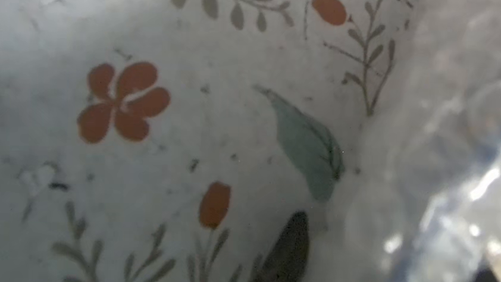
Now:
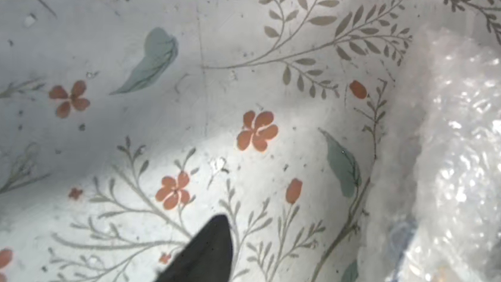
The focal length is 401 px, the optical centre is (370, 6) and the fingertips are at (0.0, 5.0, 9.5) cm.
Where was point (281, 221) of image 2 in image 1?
[194, 261]
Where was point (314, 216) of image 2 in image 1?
[260, 243]
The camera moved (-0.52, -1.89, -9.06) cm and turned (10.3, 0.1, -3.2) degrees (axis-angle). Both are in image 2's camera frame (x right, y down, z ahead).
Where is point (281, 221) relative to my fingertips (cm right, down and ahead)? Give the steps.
Same point in image 1: (194, 261)
Lens distortion: small
Without the rotation = (194, 261) rotated by (-10.3, -0.1, 3.2) degrees = (149, 364)
Shift in y = 364 − 221 = 143 px
Pixels from centre = 364 − 6 = 358 px
Depth = (focal length × move down − pixels from centre × move ahead) / shift = (401 × (-1.89) − 358 × (-9.06)) / 143 = (-757.89 − (-3243.48)) / 143 = 2485.59 / 143 = 17.4 cm
Right of the camera ≈ -3.8 cm
Down from the camera ≈ 8.8 cm
Offset = (right, down, depth) − fingertips = (-3.8, 8.8, 17.4) − (0.0, 5.0, 9.5) = (-3.8, 3.8, 7.9) cm
Between the fingers? no
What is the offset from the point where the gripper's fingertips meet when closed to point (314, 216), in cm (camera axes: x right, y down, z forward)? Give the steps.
Same point in image 1: (260, 243)
Lens distortion: small
Without the rotation = (260, 243) rotated by (-10.3, -0.1, 3.2) degrees = (227, 345)
Shift in y = 345 − 216 = 129 px
Pixels from centre = 345 − 6 = 339 px
Depth = (focal length × move down − pixels from centre × move ahead) / shift = (401 × (-1.89) − 339 × (-9.06)) / 129 = (-757.89 − (-3071.34)) / 129 = 2313.45 / 129 = 17.9 cm
Right of the camera ≈ -2.5 cm
Down from the camera ≈ 8.8 cm
Offset = (right, down, depth) − fingertips = (-2.5, 8.8, 17.9) − (0.0, 5.0, 9.5) = (-2.5, 3.8, 8.4) cm
Between the fingers? no
